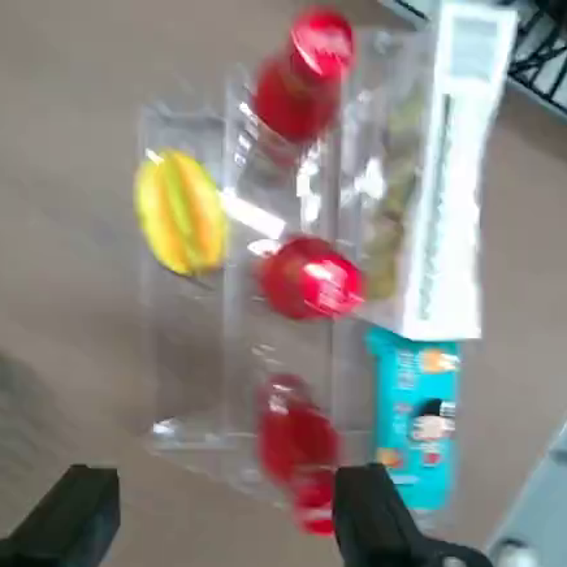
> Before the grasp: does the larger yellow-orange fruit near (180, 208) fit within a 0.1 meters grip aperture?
Yep.
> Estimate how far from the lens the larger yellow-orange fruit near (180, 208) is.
39.7 centimeters.
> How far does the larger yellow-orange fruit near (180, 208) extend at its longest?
10.4 centimeters.
